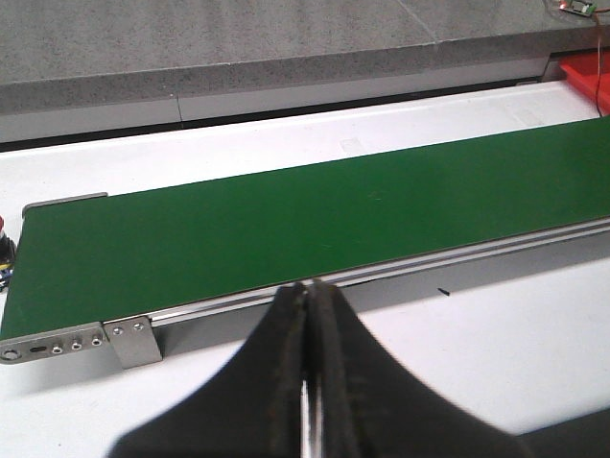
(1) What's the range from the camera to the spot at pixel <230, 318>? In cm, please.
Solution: Approx. 45.7 centimeters.
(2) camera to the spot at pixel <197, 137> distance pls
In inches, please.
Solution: Approx. 25.8 inches.
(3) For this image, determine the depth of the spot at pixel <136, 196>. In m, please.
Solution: Approx. 0.474 meters.
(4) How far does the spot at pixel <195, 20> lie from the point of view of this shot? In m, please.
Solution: Approx. 0.696 meters.
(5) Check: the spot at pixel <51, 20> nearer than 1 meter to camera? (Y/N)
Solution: Y.
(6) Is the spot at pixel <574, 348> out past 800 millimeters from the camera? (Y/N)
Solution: N.
